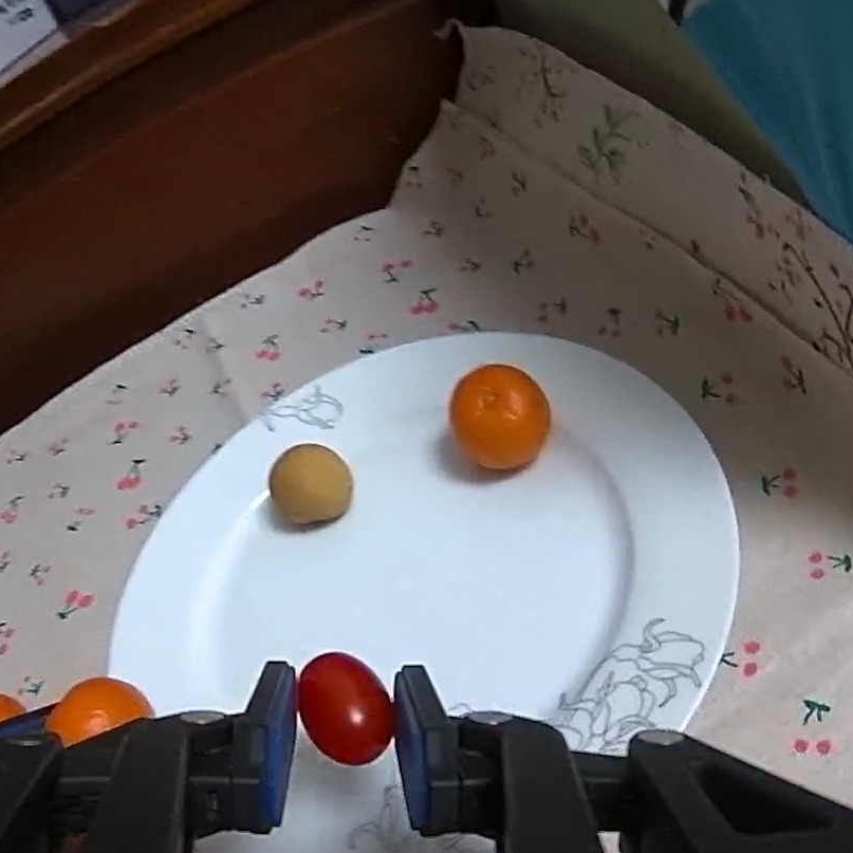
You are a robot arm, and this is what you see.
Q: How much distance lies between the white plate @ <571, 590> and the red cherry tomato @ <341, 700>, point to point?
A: 9.8 centimeters.
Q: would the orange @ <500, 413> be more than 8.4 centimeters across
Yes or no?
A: No.
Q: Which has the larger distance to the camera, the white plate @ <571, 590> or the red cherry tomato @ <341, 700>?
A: The white plate.
